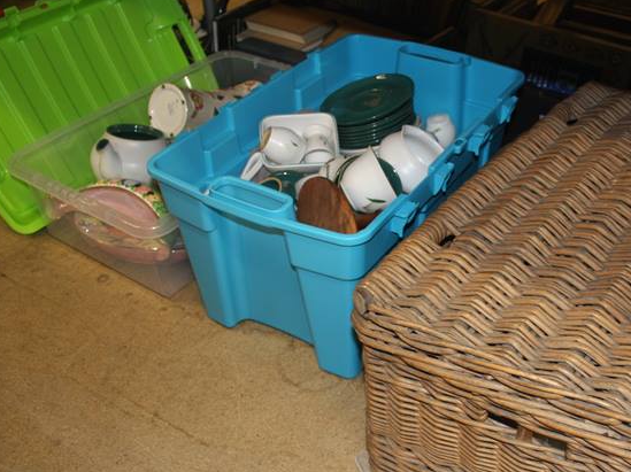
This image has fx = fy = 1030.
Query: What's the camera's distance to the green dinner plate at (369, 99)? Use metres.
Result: It's roughly 2.25 m from the lens.
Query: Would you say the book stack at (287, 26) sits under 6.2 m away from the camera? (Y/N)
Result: Y
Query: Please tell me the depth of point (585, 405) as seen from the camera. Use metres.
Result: 1.51 m from the camera.
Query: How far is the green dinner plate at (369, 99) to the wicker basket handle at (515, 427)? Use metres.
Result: Around 0.85 m, point to point.
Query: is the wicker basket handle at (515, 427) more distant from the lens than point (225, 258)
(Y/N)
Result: N
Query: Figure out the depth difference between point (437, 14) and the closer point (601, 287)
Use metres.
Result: Point (437, 14) sits 1.19 m further back.
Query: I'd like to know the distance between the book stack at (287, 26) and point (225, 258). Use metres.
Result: roughly 0.95 m
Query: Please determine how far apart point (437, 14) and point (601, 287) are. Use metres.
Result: Roughly 1.41 m in a straight line.
